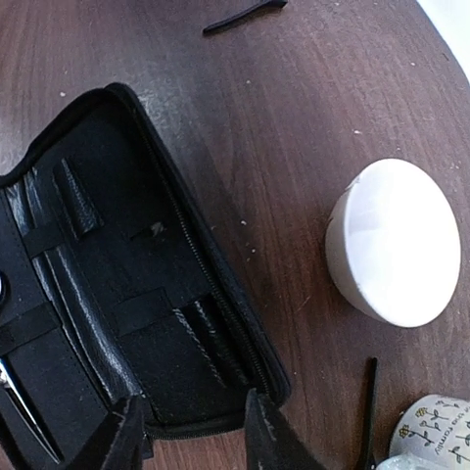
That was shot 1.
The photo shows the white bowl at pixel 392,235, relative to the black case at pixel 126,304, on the right.
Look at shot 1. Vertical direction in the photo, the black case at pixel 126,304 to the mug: down.
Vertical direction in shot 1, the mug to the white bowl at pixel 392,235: up.
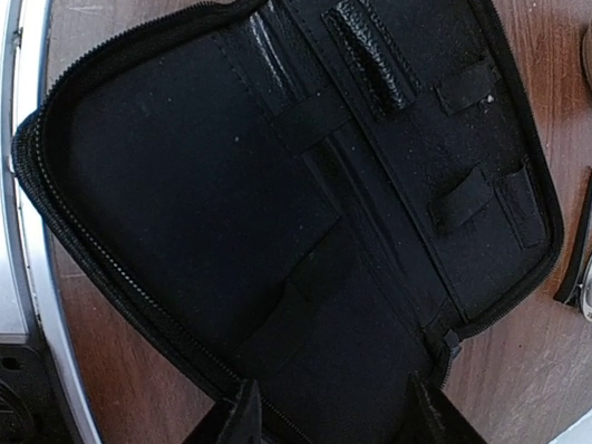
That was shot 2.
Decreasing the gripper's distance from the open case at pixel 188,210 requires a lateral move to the left.
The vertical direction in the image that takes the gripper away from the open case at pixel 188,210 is down.
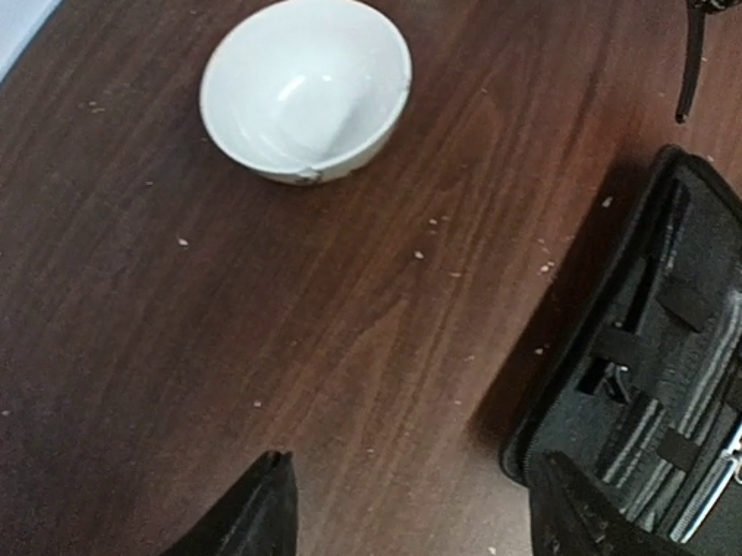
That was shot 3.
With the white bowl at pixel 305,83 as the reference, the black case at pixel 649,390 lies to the right in the picture.
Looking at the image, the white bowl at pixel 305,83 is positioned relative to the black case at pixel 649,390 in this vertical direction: up.
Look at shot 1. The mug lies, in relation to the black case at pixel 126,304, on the right side of it in the image.
